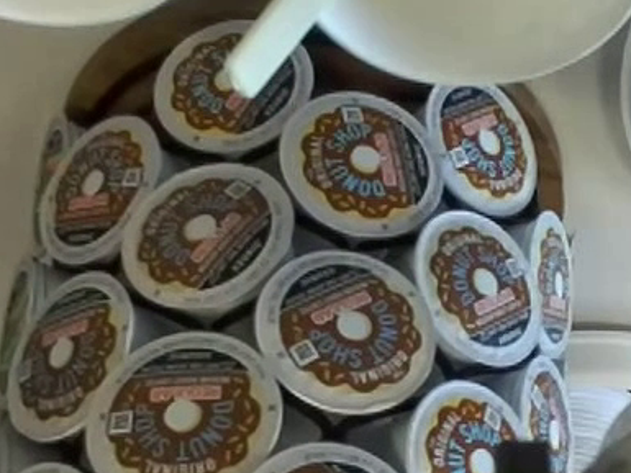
[INFO] the spot at <438, 395> distance from viewpoint (centimetres): 32.1
[INFO] farther from lens, the spot at <499, 403> or the spot at <208, 87>: spot at <208, 87>
[INFO] sensor-to-coffee pod rack near <140, 46> distance (centimetres): 42.4
[INFO] less depth (the spot at <430, 319> vs the spot at <282, 33>): spot at <282, 33>
[INFO] the spot at <363, 334> z distance from camera (centimetres): 32.7
[INFO] Euclidean the coffee pod rack near <140, 46>–the spot at <430, 319> (centimetres): 15.1
[INFO] lens-to-spot at <520, 393> distance (centimetres): 34.5
